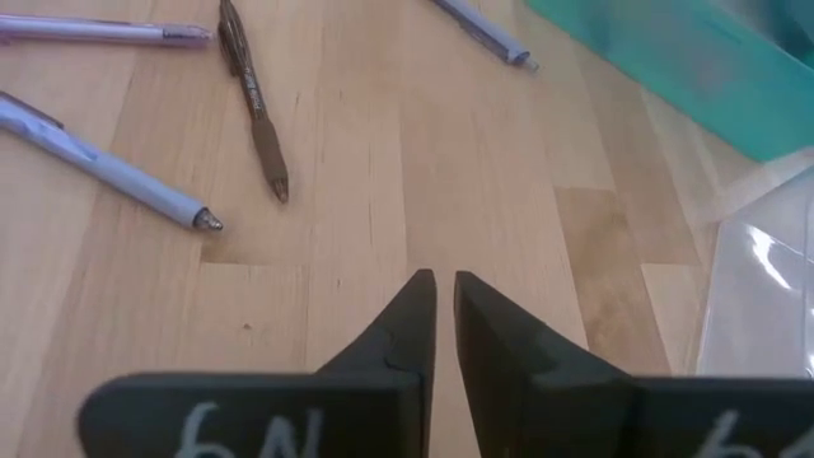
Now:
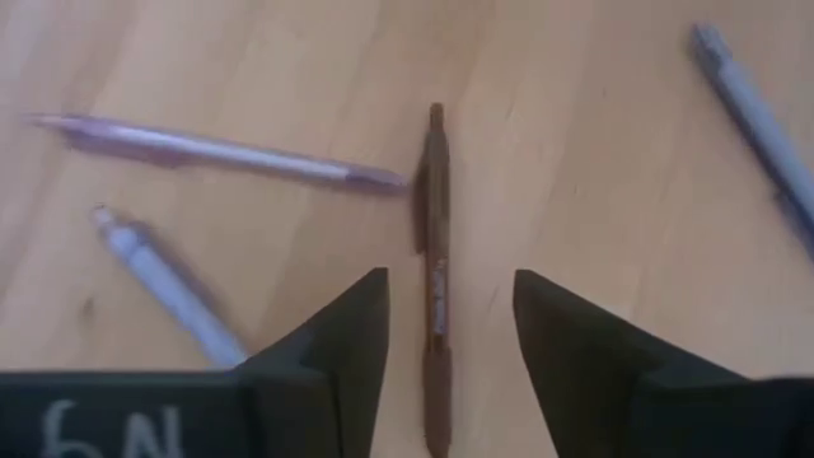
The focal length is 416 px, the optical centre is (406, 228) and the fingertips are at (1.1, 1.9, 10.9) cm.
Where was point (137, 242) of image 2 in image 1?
out of view
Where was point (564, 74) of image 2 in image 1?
out of view
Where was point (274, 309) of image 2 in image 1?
[119, 136]
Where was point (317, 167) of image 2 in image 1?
[135, 30]
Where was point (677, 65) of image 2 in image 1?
out of view
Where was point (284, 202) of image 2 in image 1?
[113, 63]
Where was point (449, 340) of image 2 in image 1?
[268, 115]
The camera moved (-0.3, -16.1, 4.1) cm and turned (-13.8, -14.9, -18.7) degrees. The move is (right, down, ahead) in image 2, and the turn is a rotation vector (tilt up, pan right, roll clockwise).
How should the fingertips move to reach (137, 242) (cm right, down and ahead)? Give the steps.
In image 1: out of view, so can't triangulate
Estimated depth ≈ 15.1 cm
Right of the camera = (x - centre x) * depth / focal length = (137 - 406) * 15.1 / 416 = -9.8 cm
Down from the camera = (y - centre y) * depth / focal length = (242 - 228) * 15.1 / 416 = 0.5 cm
Offset = (right, down, depth) - fingertips = (-9.8, 0.5, 15.1) - (1.1, 1.9, 10.9) = (-10.9, -1.4, 4.2) cm
Between the fingers? no
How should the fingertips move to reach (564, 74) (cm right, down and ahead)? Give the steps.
In image 1: out of view, so can't triangulate
Estimated depth ≈ 18.3 cm
Right of the camera = (x - centre x) * depth / focal length = (564 - 406) * 18.3 / 416 = 7.0 cm
Down from the camera = (y - centre y) * depth / focal length = (74 - 228) * 18.3 / 416 = -6.8 cm
Offset = (right, down, depth) - fingertips = (7.0, -6.8, 18.3) - (1.1, 1.9, 10.9) = (5.9, -8.7, 7.4) cm
Between the fingers? no
